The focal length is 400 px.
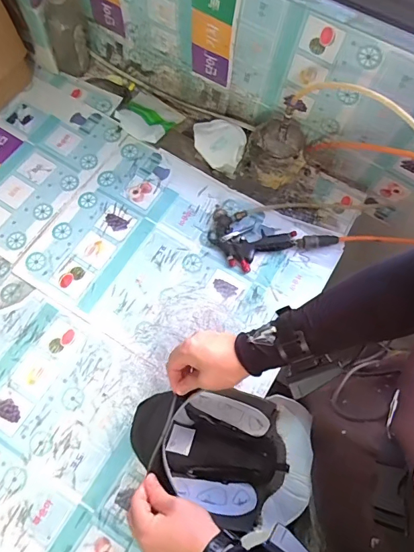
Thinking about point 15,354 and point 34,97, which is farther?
point 34,97

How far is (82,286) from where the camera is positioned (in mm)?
764

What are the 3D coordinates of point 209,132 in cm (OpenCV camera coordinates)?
(0.6, -31.9, 87.1)

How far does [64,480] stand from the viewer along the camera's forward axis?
0.652 m

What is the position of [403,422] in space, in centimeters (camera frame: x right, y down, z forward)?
(15.0, 11.2, 30.4)

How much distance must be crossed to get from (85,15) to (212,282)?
0.676 meters

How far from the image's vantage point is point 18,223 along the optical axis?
0.810 m

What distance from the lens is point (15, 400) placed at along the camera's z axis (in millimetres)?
695

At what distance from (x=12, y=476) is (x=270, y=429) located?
43.0 cm

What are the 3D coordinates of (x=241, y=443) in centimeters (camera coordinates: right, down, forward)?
(5.6, 26.8, 63.9)

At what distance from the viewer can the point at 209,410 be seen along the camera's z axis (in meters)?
0.624

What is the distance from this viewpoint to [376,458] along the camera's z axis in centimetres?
39.0

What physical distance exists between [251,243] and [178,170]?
232 mm

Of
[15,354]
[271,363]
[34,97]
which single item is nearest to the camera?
[271,363]

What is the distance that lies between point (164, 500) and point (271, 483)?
0.198 metres

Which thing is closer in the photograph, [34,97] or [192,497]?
[192,497]

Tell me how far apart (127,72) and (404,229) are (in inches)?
29.18

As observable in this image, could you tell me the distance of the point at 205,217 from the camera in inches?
32.52

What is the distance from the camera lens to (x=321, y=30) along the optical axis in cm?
62.8

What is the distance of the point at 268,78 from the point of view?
76.3 centimetres

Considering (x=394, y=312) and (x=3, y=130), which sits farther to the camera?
(x=3, y=130)

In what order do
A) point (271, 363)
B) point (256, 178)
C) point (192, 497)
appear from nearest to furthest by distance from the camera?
1. point (271, 363)
2. point (192, 497)
3. point (256, 178)

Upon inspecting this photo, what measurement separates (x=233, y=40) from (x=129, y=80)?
315 millimetres
